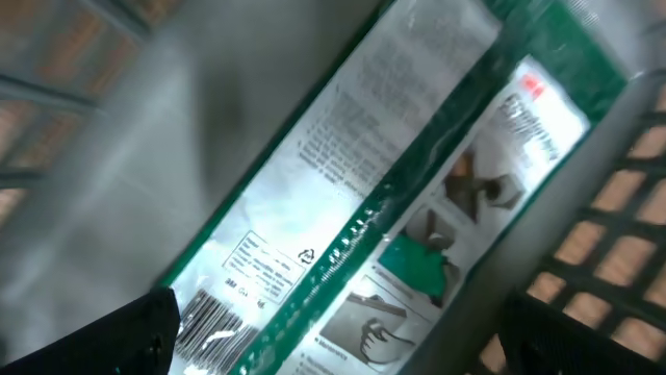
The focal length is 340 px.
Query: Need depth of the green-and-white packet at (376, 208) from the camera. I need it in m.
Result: 0.177
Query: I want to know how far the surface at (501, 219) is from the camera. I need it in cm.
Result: 19.2
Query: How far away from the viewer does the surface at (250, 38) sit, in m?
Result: 0.163
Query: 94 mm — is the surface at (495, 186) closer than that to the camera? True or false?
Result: false
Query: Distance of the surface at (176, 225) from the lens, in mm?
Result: 164
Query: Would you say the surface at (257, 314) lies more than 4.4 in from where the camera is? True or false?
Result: true
